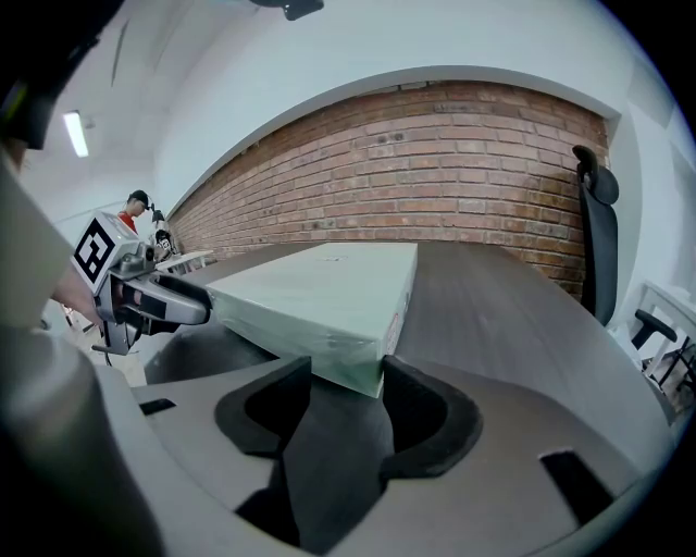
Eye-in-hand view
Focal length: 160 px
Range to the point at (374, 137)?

58.3 cm.

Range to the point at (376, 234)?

74.2 cm.

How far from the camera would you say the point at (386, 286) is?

13.9 cm.

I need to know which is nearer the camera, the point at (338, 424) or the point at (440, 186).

The point at (338, 424).

